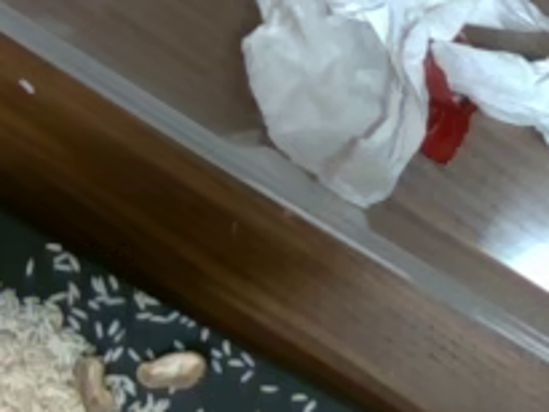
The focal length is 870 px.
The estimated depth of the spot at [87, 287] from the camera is 363 mm.
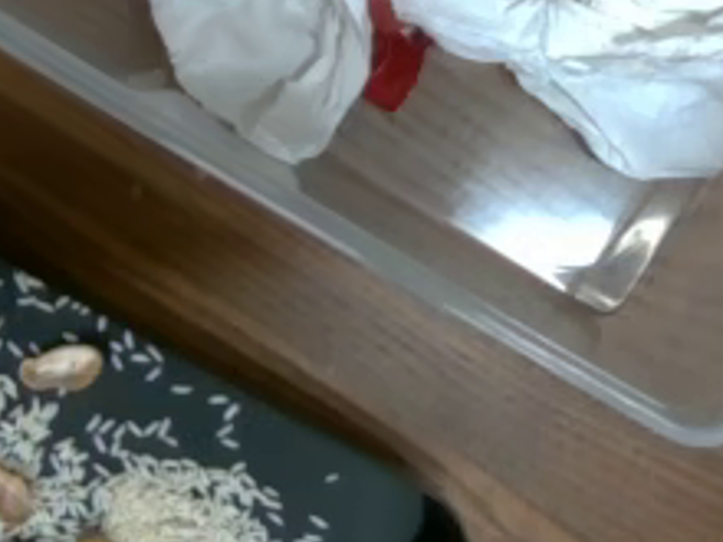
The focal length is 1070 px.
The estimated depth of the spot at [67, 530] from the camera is 362 mm.
